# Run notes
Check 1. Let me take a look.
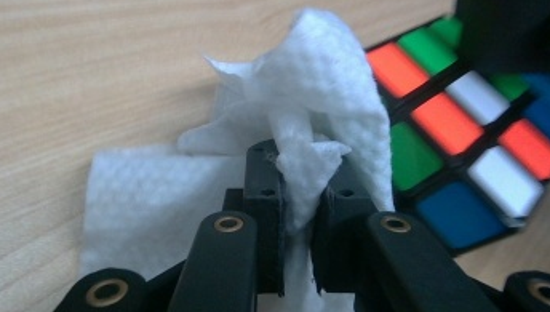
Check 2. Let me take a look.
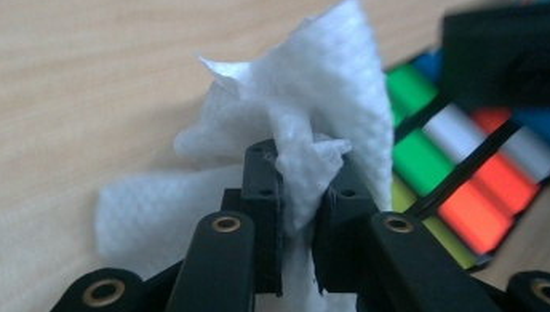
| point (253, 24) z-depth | 19.2 cm |
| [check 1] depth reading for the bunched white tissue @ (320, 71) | 7.9 cm |
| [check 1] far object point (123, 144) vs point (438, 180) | point (123, 144) |
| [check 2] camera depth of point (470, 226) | 9.0 cm |
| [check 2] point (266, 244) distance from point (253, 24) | 14.9 cm |
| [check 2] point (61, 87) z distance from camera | 13.7 cm |
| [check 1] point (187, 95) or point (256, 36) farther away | point (256, 36) |
